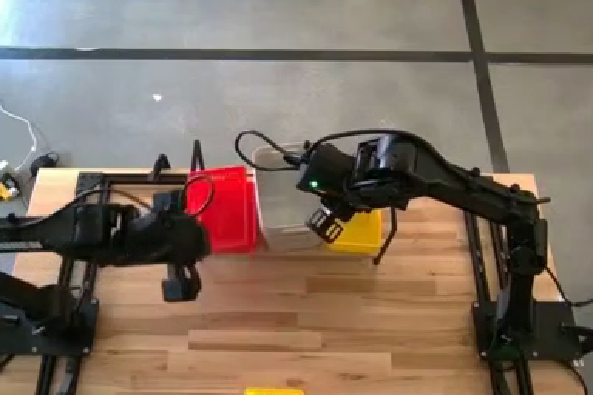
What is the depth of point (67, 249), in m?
0.662
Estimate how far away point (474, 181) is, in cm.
63.1
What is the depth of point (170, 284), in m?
0.815
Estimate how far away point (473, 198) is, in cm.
62.4
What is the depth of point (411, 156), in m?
0.603
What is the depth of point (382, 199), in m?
0.662
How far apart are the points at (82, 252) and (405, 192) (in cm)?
42.9
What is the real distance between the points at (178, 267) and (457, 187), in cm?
45.4
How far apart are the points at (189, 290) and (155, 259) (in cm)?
8.1
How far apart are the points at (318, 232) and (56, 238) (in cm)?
37.9
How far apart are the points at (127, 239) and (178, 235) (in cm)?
7.1
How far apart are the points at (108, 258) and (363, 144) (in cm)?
38.3
